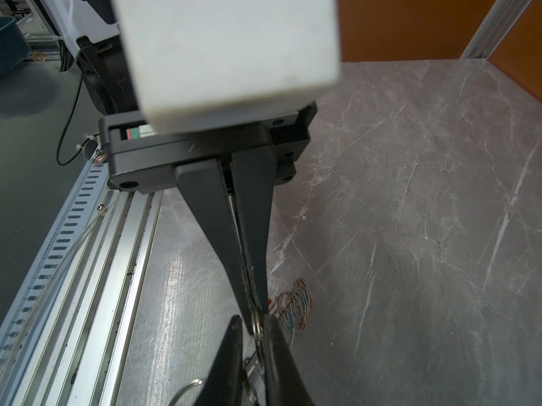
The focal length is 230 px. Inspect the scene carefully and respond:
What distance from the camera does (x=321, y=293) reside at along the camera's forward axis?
261mm

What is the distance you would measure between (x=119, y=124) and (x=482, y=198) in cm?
44.3

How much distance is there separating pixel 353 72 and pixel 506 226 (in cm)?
38.7

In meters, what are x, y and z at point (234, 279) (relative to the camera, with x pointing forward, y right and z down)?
(0.105, -0.017, 0.033)

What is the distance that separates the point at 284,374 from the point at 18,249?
37.3 cm

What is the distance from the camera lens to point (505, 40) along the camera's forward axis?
1.895ft

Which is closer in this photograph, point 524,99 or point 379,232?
point 379,232

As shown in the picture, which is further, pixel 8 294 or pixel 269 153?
pixel 8 294

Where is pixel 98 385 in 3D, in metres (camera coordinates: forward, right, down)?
(0.204, -0.161, 0.158)

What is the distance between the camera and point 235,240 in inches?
4.06

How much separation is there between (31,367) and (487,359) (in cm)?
43.5

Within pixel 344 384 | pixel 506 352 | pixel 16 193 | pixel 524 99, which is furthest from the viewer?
pixel 524 99

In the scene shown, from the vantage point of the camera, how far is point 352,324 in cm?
24.7

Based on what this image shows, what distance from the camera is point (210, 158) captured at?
97 millimetres

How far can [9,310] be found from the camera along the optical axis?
0.226 m

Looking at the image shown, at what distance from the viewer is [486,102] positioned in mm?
482

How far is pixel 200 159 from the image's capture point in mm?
96

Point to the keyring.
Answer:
[257, 328]
